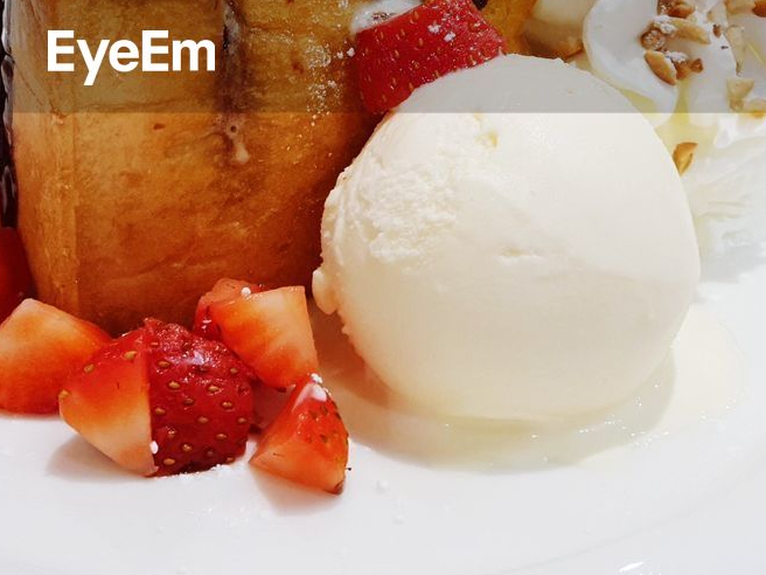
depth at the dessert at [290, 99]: 13.4in.
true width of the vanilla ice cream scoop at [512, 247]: 2.1in.
